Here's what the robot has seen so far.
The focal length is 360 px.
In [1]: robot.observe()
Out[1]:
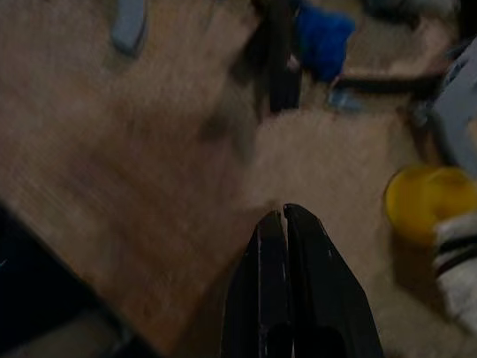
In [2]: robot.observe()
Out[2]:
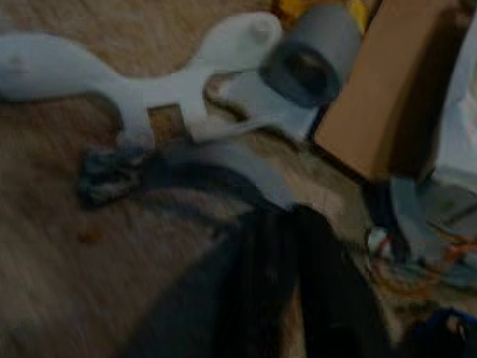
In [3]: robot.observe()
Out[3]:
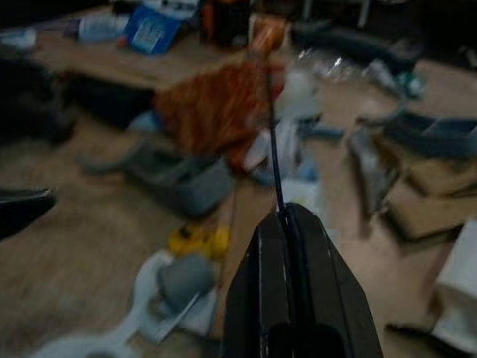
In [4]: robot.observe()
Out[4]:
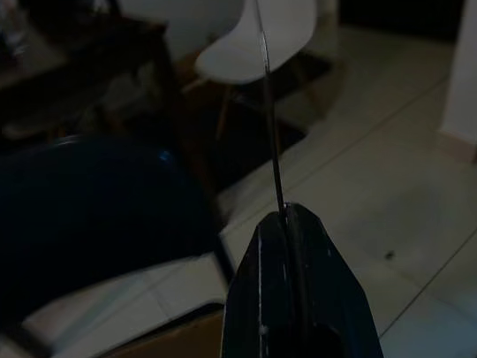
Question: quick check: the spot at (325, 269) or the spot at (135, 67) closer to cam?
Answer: the spot at (325, 269)

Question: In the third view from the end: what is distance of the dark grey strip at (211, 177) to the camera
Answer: 12.7 centimetres

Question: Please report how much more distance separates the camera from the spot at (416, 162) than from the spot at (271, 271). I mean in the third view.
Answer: 23.1 centimetres

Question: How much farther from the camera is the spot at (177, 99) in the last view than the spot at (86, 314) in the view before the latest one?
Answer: 70.3 centimetres

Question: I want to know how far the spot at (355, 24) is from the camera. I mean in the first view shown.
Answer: 13.4 centimetres

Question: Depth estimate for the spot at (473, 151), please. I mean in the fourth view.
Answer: 116.8 centimetres

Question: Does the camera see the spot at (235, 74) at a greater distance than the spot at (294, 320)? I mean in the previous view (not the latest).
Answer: yes

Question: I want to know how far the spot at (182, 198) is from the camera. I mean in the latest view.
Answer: 41.9 centimetres

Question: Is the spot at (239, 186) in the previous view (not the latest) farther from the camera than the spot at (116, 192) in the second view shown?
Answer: yes

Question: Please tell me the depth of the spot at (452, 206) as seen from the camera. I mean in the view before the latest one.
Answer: 26.5 centimetres

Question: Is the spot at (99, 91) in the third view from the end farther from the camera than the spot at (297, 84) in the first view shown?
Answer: yes

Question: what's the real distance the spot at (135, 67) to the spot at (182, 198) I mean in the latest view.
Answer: 53.8 centimetres

